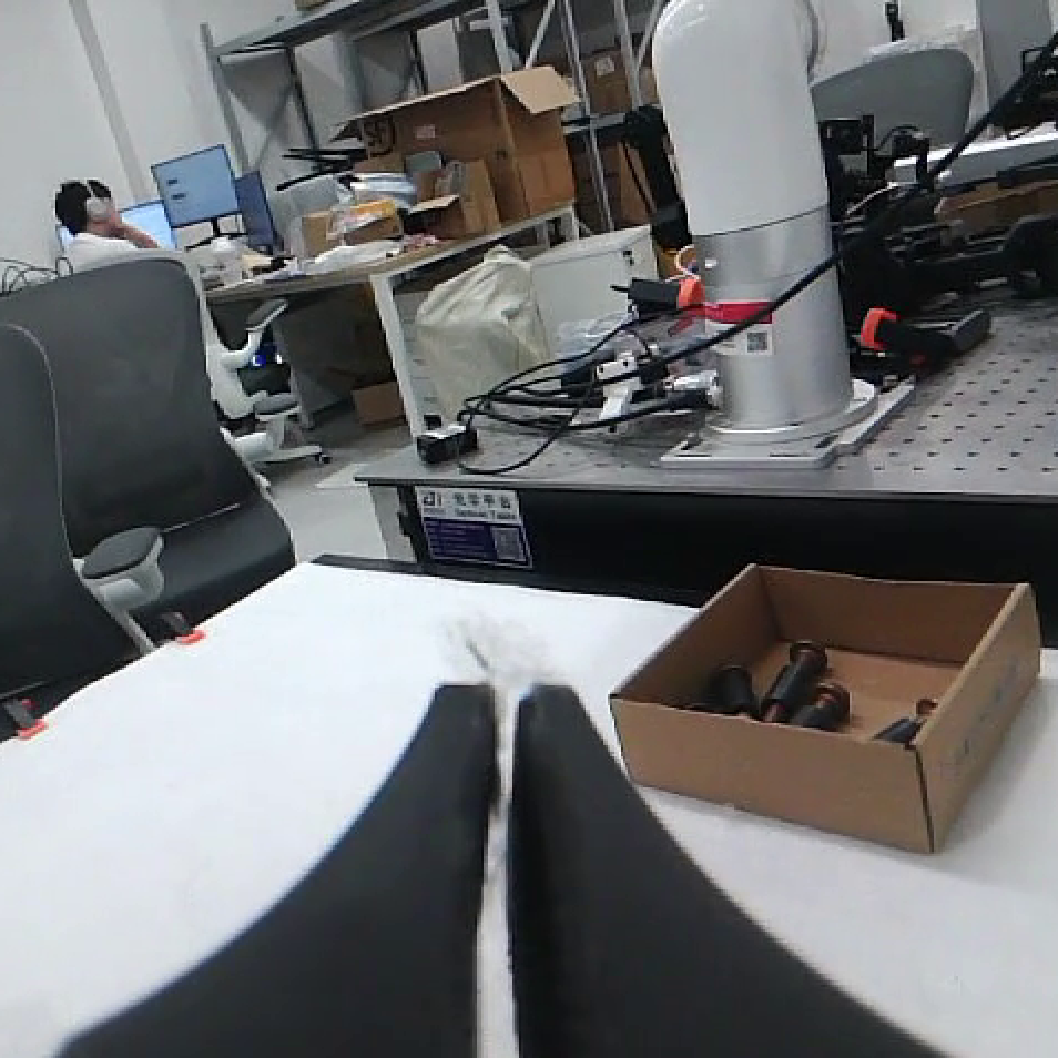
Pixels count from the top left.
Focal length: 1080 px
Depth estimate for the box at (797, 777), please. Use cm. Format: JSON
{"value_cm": 47.2}
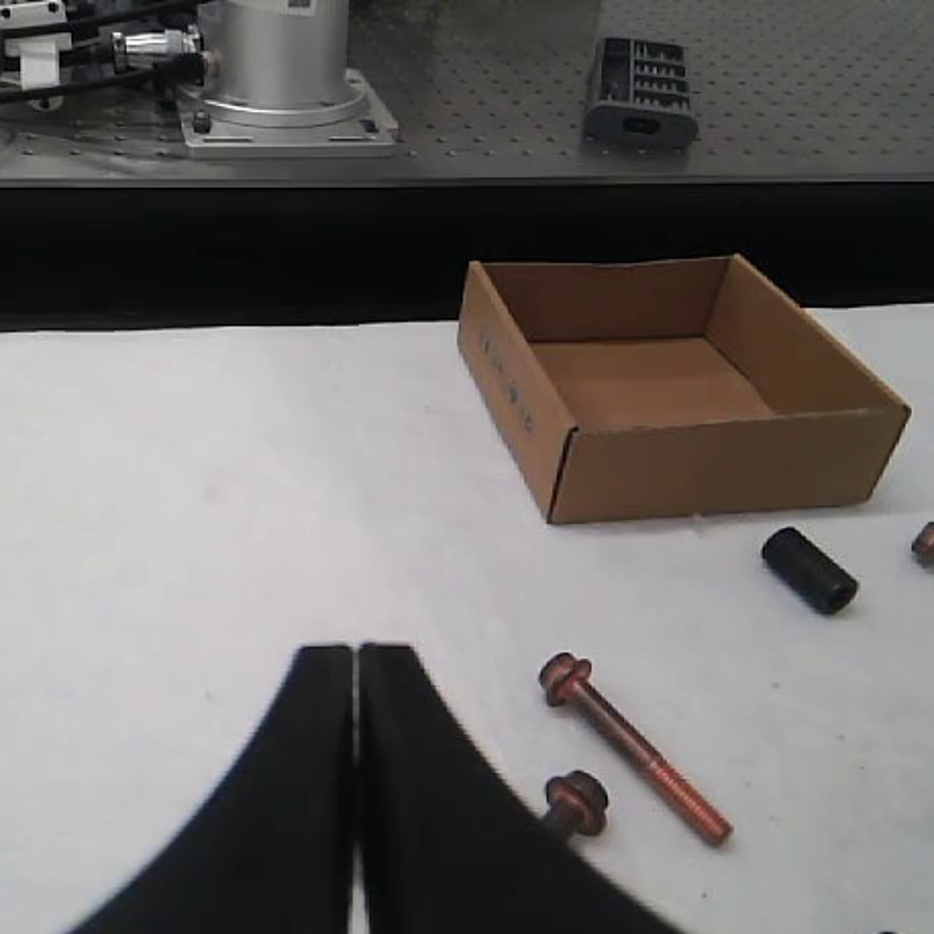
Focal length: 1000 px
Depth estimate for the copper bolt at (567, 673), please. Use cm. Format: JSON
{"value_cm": 33.9}
